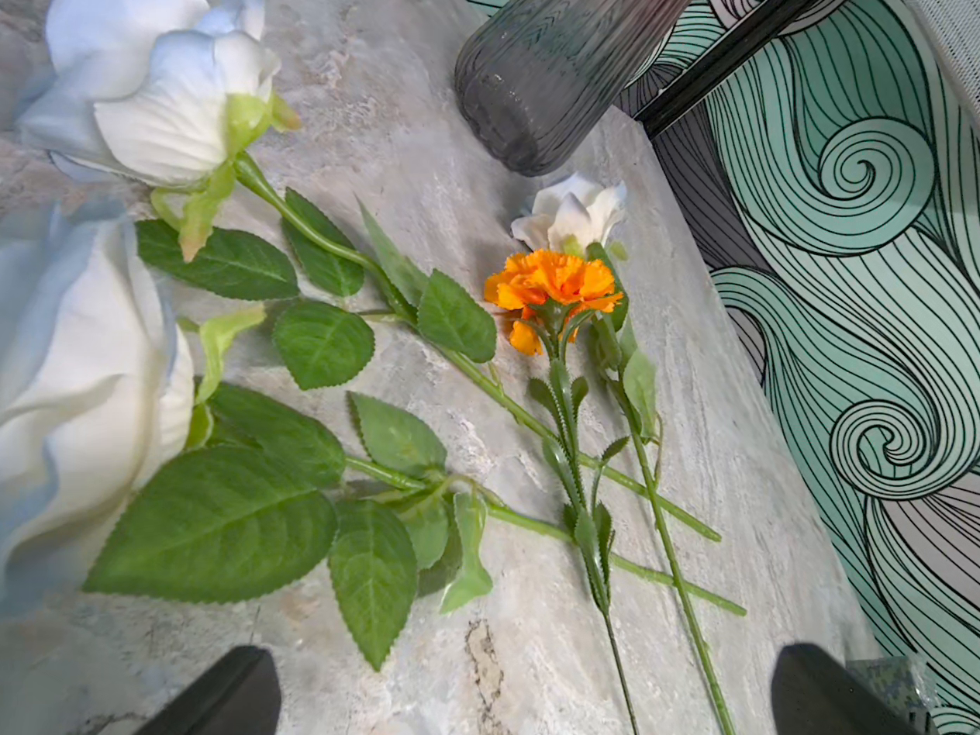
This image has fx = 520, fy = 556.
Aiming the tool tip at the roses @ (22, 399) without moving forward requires 9.0 cm to the left and 4.2 cm up.
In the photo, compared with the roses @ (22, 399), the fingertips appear lower.
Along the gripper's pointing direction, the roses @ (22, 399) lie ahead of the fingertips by 1.9 cm.
